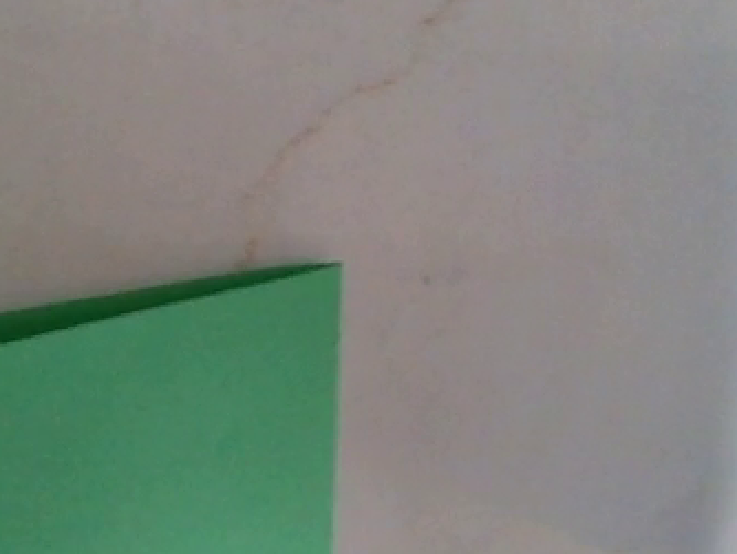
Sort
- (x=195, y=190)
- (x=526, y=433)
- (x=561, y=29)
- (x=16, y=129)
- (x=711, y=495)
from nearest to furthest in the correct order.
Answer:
(x=16, y=129), (x=195, y=190), (x=561, y=29), (x=526, y=433), (x=711, y=495)

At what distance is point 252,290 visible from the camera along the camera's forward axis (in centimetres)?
13.2

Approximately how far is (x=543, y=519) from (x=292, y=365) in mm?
104

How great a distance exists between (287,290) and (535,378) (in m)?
0.082

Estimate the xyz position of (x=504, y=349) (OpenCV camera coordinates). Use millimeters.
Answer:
(28, 16, 188)

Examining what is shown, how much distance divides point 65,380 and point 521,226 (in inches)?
4.10

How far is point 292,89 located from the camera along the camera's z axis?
131mm

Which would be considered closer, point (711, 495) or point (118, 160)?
point (118, 160)

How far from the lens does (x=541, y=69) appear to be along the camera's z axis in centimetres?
17.8

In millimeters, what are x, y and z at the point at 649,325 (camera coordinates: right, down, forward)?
(72, 13, 237)

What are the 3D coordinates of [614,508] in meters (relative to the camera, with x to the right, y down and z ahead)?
(0.067, 0.064, 0.245)

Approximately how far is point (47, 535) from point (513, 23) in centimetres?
12.1

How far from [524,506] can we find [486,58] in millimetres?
104

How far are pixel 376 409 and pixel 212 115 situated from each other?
0.212 ft

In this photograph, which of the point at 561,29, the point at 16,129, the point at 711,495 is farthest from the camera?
the point at 711,495

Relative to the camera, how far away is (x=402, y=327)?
0.529ft

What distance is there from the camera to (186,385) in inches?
4.93

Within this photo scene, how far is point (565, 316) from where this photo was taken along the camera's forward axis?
20.4cm

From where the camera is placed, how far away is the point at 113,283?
11.4cm

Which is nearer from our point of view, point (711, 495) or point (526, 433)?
point (526, 433)

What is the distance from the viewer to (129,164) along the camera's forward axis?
0.369 feet

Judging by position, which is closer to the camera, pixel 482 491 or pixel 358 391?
pixel 358 391

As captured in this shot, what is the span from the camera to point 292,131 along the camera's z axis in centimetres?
13.3
